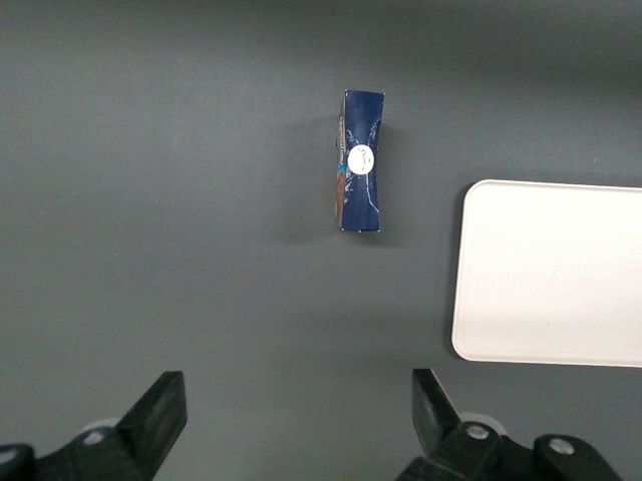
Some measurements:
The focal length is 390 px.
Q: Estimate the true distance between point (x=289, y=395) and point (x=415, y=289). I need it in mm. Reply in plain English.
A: Straight-line distance, point (x=289, y=395) to point (x=415, y=289): 227 mm.
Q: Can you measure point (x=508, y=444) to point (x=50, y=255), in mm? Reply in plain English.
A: In the real scene, point (x=508, y=444) and point (x=50, y=255) are separated by 562 mm, point to point.
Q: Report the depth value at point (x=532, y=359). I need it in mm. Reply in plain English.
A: Relative to the camera, point (x=532, y=359) sits at a depth of 533 mm.
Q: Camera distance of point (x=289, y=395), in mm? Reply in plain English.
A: Point (x=289, y=395) sits 538 mm from the camera.
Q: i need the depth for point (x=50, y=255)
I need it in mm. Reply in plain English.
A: Along the camera's viewing axis, point (x=50, y=255) is 496 mm out.
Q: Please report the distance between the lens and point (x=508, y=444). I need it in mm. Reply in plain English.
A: The camera sees point (x=508, y=444) at a depth of 102 mm.
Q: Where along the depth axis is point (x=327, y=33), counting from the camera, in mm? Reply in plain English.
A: Along the camera's viewing axis, point (x=327, y=33) is 459 mm out.
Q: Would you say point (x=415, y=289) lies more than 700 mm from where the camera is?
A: no
